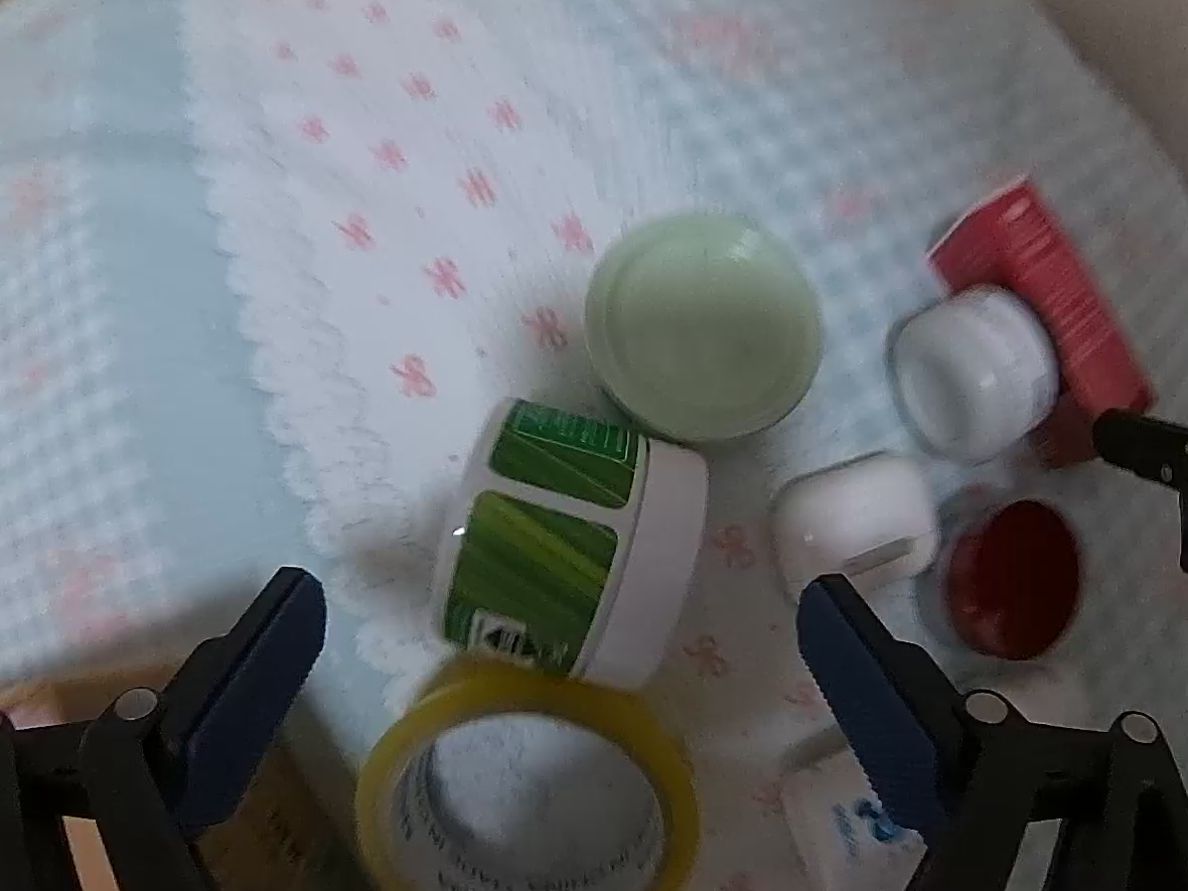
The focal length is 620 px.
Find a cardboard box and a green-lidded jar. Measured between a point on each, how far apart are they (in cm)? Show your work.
Cardboard box: pixel (281, 848), depth ≈ 14.0 cm
Green-lidded jar: pixel (572, 539), depth ≈ 13.7 cm
Difference across the image ≈ 13.8 cm
Depth difference = 14.0 - 13.7 = 0.3 cm
Distance = √(difference across the image² + depth difference²) = √(13.8² + 0.3²) = 13.8 cm
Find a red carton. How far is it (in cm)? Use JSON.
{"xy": [1008, 244], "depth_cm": 17.3}
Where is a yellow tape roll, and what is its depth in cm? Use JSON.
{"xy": [421, 862], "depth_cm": 15.0}
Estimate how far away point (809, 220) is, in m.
0.22
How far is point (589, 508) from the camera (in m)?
0.14
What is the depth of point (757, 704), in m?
0.19
